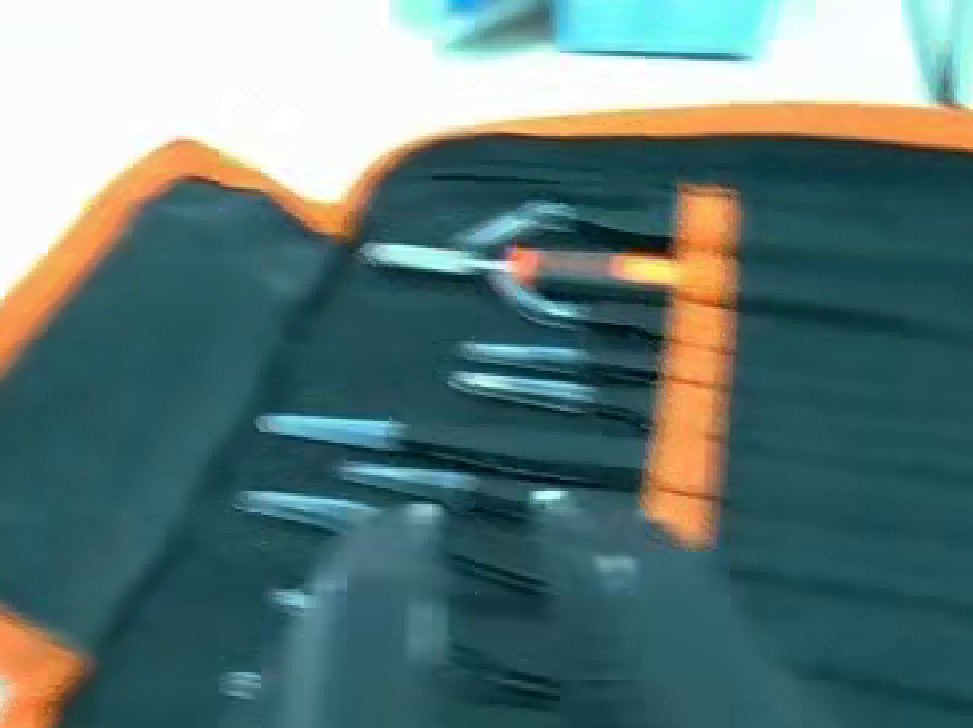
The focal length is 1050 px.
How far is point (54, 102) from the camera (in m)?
0.38
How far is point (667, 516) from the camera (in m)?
0.18
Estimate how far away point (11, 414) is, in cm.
20.6
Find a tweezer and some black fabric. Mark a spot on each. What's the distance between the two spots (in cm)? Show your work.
Tweezer: at (587, 460), depth ≈ 19.7 cm
Black fabric: at (73, 500), depth ≈ 19.7 cm
Difference in the image plane ≈ 9.7 cm
Depth difference = 19.7 − 19.7 = 0.0 cm
Distance = √(difference in the image plane² + depth difference²) = √(9.7² + 0.0²) = 9.7 cm
